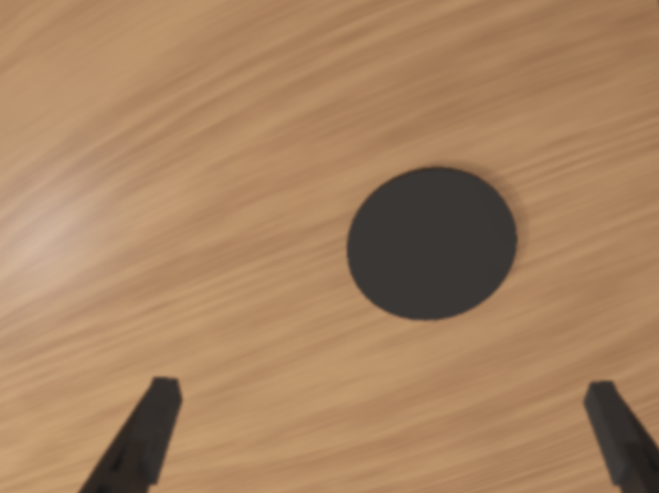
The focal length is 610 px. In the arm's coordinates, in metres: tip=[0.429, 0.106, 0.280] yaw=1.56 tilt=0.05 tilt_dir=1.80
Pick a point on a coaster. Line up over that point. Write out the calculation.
Coaster: at (432, 243)
Where the gripper would land: (353, 118)
Error right in the image ~ 0.043 m
Error up in the image ~ -0.067 m
Image right, in the arm's axes = (cos(yaw), sin(yaw)) = (cos(1.56), sin(1.56)) = (0.011, 1.000)
Image up, in the arm's axes = (-sin(yaw), cos(yaw)) = (-1.000, 0.011)
Move = error right * image right + error up * image up = 0.043 * (0.011, 1.000) + (-0.067) * (-1.000, 0.011) = (0.067, 0.042) m
Goal = tip + move = (0.429, 0.106) + (0.067, 0.042) = (0.496, 0.148) m
Distance to move = sqrt(0.067**2 + 0.042**2) = 0.079 m
Lined up to begin with (within 0.02 m)? 0.079 >= 0.02, so no
